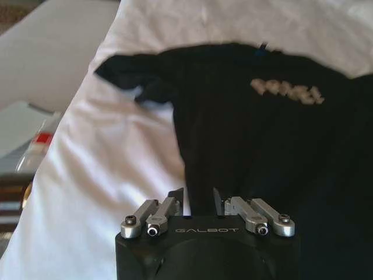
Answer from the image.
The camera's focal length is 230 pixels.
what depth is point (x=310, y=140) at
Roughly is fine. Maybe 38 centimeters.
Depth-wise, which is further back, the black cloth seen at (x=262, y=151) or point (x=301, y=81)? Point (x=301, y=81) is further away.
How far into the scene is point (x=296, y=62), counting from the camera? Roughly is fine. It's 59 centimeters away.
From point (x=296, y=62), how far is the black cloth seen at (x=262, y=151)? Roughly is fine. I'd say 37 centimeters.
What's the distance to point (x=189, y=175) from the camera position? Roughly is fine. 31 centimeters or so.
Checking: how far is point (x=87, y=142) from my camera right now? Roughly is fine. About 33 centimeters.
